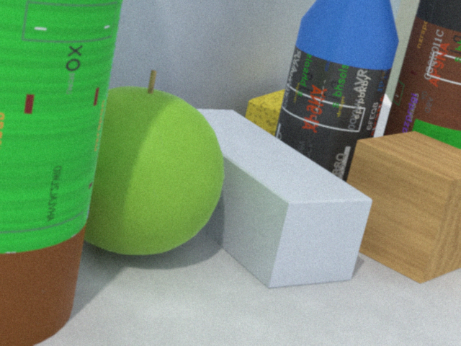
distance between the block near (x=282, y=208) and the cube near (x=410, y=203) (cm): 8
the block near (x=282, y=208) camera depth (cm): 40
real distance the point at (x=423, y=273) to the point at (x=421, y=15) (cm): 15
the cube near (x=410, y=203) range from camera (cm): 45
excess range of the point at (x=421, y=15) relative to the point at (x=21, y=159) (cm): 21
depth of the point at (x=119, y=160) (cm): 38
